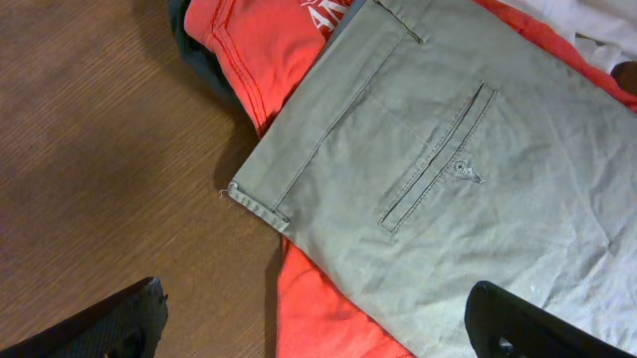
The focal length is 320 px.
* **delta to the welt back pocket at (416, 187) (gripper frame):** Right 0.073 m, down 0.034 m, forward 0.141 m
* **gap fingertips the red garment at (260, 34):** 0.179 m
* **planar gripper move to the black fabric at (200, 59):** Left 0.077 m, up 0.054 m
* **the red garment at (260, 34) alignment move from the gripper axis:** Left 0.038 m, up 0.069 m
